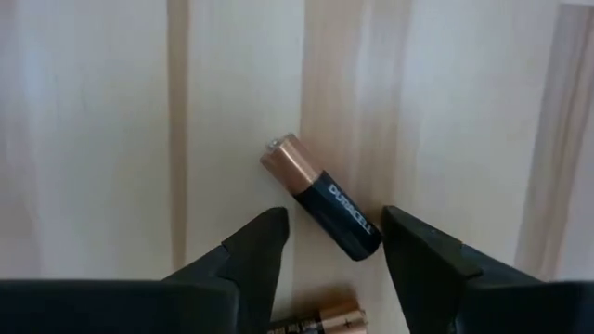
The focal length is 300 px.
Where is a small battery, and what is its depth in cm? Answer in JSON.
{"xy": [288, 159], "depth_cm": 8.8}
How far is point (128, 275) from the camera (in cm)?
10.1
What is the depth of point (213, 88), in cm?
9.3
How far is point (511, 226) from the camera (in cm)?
10.8
